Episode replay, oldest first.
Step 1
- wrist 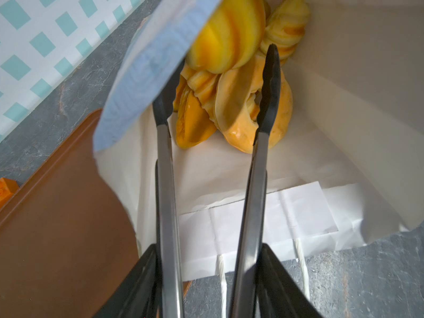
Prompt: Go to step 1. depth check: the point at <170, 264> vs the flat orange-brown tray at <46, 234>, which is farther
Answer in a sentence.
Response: My answer is the flat orange-brown tray at <46, 234>.

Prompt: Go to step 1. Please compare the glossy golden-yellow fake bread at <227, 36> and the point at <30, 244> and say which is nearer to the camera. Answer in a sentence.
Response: I'd say the glossy golden-yellow fake bread at <227, 36>.

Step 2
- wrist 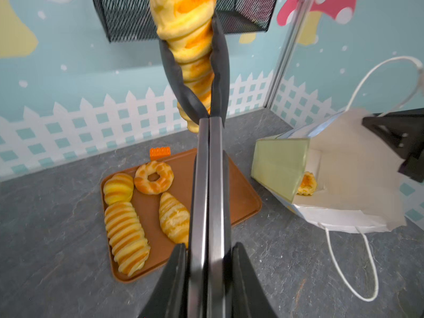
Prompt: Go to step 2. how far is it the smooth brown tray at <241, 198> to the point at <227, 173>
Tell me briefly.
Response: Close to 16.9 inches.

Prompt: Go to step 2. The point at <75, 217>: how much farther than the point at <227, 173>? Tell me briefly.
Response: About 12.8 inches further away.

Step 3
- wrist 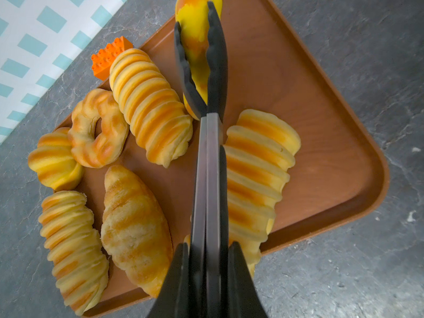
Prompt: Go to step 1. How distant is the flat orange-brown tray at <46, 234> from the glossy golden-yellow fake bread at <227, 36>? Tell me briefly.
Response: roughly 12.4 inches

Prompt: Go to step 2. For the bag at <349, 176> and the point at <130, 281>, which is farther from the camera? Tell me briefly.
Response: Looks like the bag at <349, 176>.

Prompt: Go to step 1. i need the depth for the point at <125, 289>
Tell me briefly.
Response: About 2.6 inches.

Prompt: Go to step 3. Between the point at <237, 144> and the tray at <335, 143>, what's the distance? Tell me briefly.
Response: Roughly 3.3 inches.

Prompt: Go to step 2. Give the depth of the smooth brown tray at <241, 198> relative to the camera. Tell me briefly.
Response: Roughly 19.9 inches.

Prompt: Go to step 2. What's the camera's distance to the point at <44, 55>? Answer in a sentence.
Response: The depth is 15.1 inches.

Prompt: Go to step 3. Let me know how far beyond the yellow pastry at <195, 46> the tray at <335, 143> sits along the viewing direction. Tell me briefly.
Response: Something like 0.8 inches.

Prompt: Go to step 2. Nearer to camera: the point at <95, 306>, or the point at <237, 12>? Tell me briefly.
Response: The point at <95, 306>.

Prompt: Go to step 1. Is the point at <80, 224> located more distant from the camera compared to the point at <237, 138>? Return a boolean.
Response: True

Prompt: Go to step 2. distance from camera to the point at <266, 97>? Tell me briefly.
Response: Estimated at 34.5 inches.

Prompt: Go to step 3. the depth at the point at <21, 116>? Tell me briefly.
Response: Looks like 15.8 inches.

